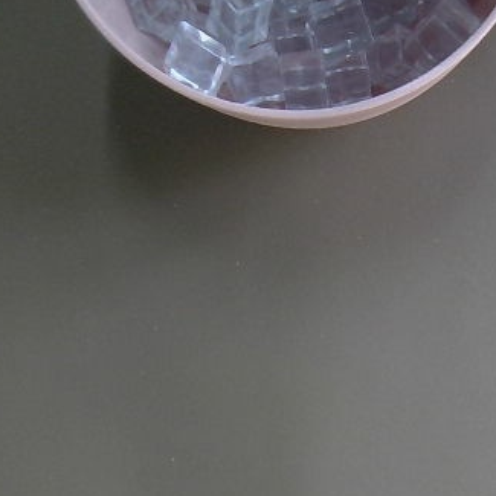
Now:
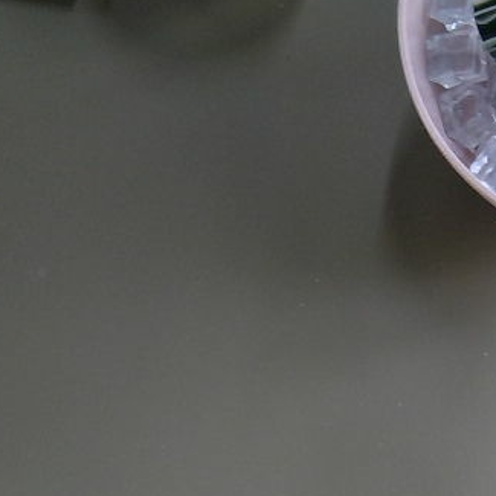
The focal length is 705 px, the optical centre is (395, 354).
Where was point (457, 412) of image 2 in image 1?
[217, 327]
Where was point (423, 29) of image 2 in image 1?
out of view
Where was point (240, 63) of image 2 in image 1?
out of view
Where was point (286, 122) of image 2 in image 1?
out of view
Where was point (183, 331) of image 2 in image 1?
out of view
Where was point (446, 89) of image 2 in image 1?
out of view
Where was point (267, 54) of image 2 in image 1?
out of view
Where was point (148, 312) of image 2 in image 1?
out of view
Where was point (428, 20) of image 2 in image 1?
out of view
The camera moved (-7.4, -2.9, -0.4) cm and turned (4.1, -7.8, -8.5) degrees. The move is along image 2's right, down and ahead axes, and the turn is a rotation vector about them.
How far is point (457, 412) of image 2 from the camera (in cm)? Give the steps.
In image 1: (217, 327)
Lens distortion: small
Without the rotation = (217, 327) rotated by (-4.1, 7.8, 8.5) degrees = (318, 359)
Parallax in x = 318 − 457 = -139 px
Pixels from centre = 318 − 395 = -77 px
Depth = (focal length × move right − pixels from centre × move ahead) ÷ parallax = (705 × (-7.4) − (-77) × (-0.4)) ÷ (-139) = (-5217 − 30.8) ÷ (-139) = -5247.8 ÷ (-139) = 37.8 cm
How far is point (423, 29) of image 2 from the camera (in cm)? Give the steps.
In image 1: out of view, so can't triangulate
Estimated depth ≈ 32.4 cm
